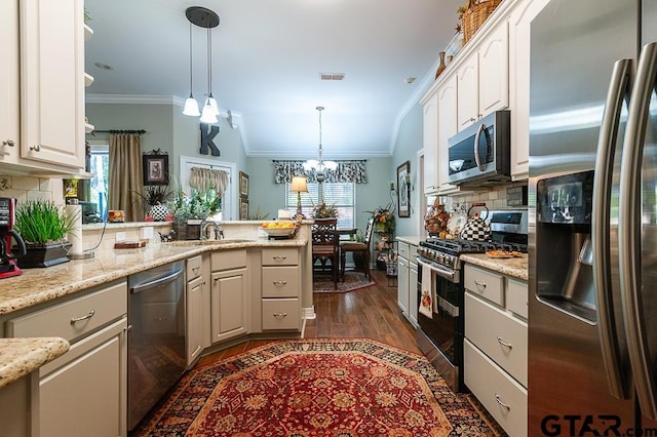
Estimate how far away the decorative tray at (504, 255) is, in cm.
175.8
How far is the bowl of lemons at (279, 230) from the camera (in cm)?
310.5
